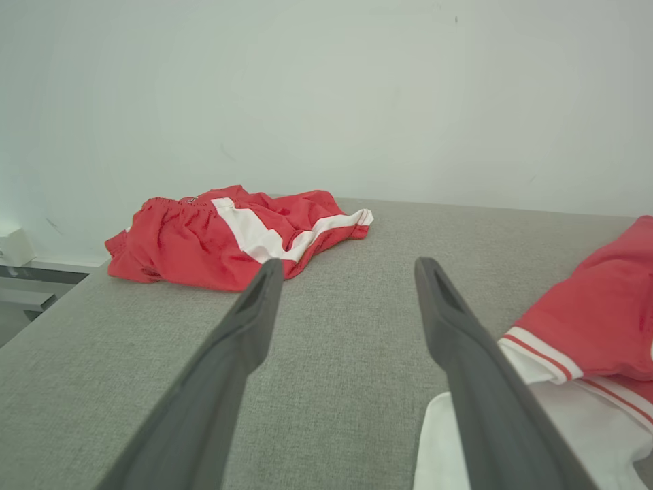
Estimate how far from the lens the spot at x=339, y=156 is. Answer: 23.3 inches
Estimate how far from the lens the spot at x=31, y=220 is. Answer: 29.6 inches
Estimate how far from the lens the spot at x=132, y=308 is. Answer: 11.2 inches
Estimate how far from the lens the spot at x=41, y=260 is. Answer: 31.7 inches
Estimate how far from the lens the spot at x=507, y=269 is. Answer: 11.7 inches
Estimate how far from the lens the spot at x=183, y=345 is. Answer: 9.6 inches
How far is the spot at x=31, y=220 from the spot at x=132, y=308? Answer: 27.4 inches
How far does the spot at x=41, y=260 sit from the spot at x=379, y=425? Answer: 37.2 inches
